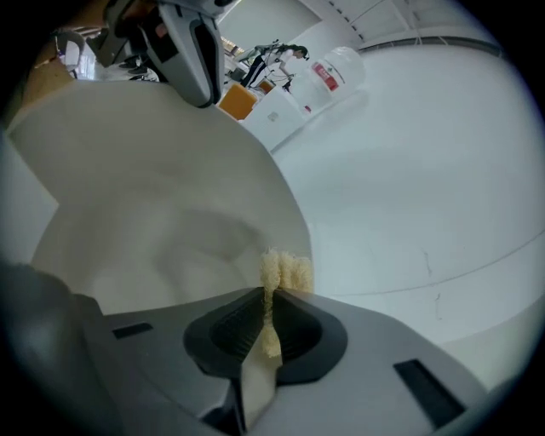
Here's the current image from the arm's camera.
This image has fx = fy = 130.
Give a pixel on a yellow sponge, and its distance along the optical axis in millimetres. Return JSON. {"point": [285, 273], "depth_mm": 123}
What's the depth to the spot at (188, 243), in millimetres? Roughly is fine. Return JSON. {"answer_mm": 140}
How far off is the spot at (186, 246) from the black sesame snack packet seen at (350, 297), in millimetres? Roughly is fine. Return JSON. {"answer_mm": null}
